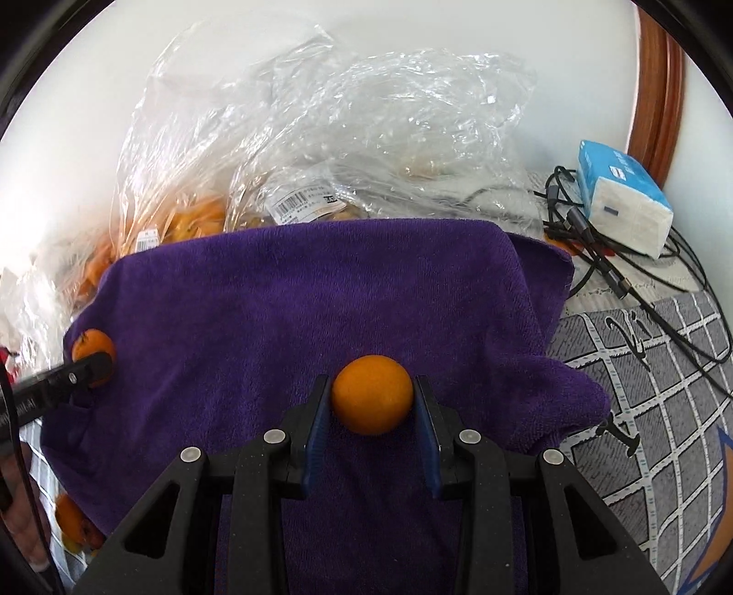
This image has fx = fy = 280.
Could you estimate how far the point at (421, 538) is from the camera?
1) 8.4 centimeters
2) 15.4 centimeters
1
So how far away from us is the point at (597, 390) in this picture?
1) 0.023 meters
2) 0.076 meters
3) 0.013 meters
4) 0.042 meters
2
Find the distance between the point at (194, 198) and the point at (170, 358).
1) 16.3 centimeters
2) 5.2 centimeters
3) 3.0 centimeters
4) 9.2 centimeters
1
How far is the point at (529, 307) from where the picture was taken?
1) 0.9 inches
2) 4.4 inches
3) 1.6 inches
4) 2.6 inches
2
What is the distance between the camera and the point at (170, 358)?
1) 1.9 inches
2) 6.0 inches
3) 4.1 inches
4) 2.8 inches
2
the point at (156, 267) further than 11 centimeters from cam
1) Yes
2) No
1
